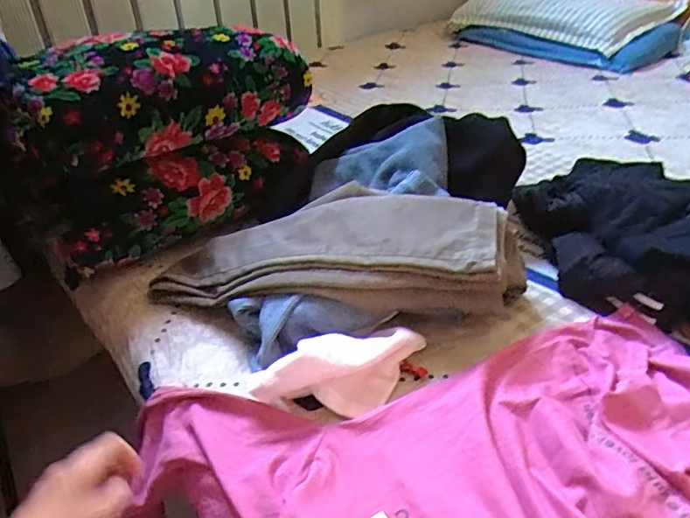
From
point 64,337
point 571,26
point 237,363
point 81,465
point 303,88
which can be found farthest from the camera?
point 571,26

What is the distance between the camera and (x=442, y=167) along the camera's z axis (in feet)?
2.588

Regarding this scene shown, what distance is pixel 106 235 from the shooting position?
2.159 ft

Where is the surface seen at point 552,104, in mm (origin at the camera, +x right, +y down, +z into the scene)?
(569, -424, 1405)

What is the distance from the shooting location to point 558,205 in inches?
28.81

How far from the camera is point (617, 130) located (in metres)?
1.209

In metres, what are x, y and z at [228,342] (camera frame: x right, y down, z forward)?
(-0.137, 0.098, 0.603)

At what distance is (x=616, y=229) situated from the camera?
67.0 centimetres

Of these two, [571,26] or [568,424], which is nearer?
[568,424]

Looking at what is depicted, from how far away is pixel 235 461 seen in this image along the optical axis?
470 millimetres

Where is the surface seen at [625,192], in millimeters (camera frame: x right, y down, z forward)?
(392, -94, 715)

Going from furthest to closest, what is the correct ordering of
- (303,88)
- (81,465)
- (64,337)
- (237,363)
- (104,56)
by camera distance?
1. (64,337)
2. (303,88)
3. (104,56)
4. (237,363)
5. (81,465)

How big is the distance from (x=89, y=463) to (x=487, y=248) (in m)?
0.440

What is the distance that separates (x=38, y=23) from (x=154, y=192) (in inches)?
12.46

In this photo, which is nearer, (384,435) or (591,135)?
(384,435)

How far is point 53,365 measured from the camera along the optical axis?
1090mm

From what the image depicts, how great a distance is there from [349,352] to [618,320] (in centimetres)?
33.9

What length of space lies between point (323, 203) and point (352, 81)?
1.403 metres

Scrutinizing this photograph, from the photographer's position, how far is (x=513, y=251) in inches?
24.88

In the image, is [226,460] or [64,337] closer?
[226,460]

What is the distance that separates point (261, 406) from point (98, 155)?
375mm

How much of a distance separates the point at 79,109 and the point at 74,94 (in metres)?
0.020

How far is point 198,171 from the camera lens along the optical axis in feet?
2.391
